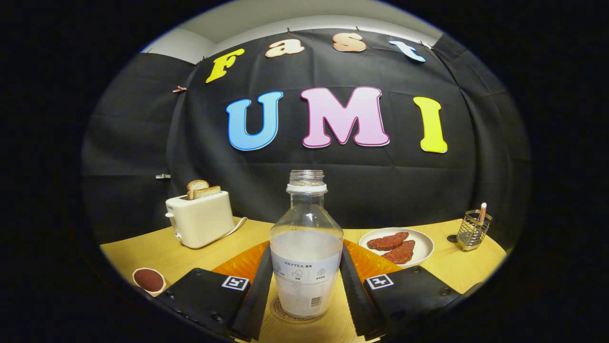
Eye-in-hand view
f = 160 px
Prompt: Give me the depth of point 386,174.
Response: 21.4 inches

Prompt: Give me the depth of point 262,176.
Response: 25.9 inches

Prompt: Give me the depth of point 193,155.
Response: 29.9 inches

Prompt: Give me the depth of point 310,259.
Response: 3.8 inches

